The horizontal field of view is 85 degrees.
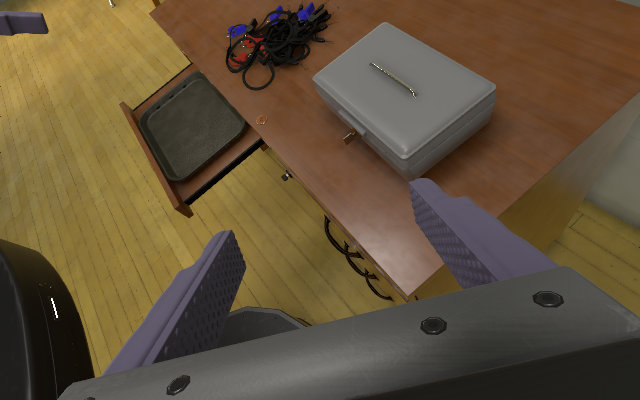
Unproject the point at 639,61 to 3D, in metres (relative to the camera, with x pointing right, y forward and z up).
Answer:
(0.459, 0.505, 0.199)

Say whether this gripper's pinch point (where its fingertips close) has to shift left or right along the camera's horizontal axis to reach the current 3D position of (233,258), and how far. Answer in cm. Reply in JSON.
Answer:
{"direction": "left", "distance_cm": 4.5}

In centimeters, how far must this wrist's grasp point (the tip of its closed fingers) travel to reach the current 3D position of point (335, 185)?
39.8

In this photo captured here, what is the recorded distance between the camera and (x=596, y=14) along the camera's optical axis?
0.565m

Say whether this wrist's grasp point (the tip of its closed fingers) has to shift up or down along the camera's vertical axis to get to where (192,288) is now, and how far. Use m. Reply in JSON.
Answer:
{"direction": "down", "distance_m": 0.019}

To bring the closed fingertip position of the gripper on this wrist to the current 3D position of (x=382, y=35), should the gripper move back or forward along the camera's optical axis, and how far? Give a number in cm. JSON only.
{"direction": "forward", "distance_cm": 40.2}

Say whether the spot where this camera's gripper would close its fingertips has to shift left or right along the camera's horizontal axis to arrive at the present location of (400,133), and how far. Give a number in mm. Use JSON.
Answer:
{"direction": "right", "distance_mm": 109}

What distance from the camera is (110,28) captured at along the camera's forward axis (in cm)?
300.6

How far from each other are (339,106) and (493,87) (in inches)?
8.78

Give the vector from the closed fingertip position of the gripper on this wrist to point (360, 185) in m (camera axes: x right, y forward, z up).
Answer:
(0.063, 0.380, 0.037)

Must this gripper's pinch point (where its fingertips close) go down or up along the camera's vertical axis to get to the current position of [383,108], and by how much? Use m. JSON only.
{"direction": "up", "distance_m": 0.148}

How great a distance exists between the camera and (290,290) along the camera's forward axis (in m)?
1.349

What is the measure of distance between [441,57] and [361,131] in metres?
0.161

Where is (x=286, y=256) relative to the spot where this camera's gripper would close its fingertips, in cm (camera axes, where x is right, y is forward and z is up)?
(-13.8, 123.8, -21.5)

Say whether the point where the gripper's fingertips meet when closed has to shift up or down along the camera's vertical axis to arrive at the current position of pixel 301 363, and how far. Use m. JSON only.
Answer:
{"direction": "down", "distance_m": 0.016}

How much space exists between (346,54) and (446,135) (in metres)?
0.233

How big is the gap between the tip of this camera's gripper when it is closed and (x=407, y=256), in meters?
0.331

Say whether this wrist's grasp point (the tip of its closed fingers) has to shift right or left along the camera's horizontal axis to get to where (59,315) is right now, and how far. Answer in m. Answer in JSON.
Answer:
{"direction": "left", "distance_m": 0.331}

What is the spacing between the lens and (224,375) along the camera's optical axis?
0.222 feet

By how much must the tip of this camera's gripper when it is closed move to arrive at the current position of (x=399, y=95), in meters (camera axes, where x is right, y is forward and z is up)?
(0.115, 0.331, 0.167)
